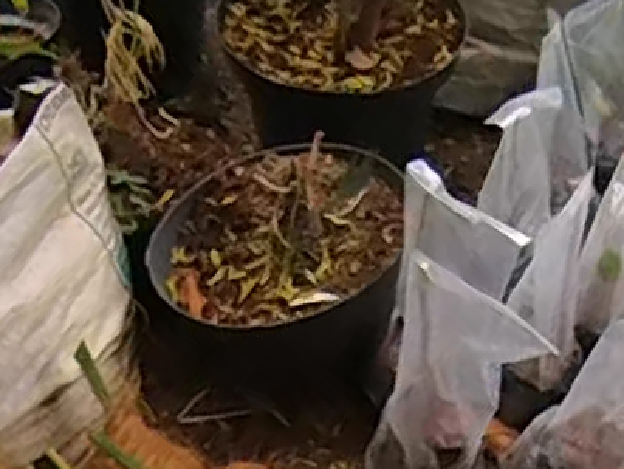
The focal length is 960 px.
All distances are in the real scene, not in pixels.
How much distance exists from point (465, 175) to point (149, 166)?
1.318 ft

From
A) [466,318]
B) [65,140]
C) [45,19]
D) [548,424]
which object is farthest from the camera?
[45,19]

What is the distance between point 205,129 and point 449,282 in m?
0.461

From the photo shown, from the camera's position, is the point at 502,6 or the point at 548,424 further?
the point at 502,6

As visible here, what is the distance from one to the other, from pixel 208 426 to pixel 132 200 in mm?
226

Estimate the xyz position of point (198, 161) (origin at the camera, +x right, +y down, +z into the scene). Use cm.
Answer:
(-11.2, -7.2, 97.4)

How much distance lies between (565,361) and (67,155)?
1.510 feet

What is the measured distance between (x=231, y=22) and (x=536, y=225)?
0.436 m

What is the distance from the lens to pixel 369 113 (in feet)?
4.046

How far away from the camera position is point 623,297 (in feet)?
2.705

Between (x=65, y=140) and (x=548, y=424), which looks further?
(x=65, y=140)

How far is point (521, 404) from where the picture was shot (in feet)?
2.681

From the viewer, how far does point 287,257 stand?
34.06 inches

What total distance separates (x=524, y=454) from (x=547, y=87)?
0.334 m

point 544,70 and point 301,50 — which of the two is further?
point 301,50

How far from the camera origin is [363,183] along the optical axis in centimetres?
91.6

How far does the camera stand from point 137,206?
36.69 inches

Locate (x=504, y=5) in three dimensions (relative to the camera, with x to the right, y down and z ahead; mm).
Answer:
(231, -275, 1165)

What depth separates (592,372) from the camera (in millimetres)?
737

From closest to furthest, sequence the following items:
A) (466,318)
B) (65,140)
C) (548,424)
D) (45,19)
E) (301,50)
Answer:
(466,318) → (548,424) → (65,140) → (301,50) → (45,19)

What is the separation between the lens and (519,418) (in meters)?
0.821

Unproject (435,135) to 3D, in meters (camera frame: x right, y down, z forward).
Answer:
(0.160, -0.128, 1.246)

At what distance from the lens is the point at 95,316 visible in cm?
82.8
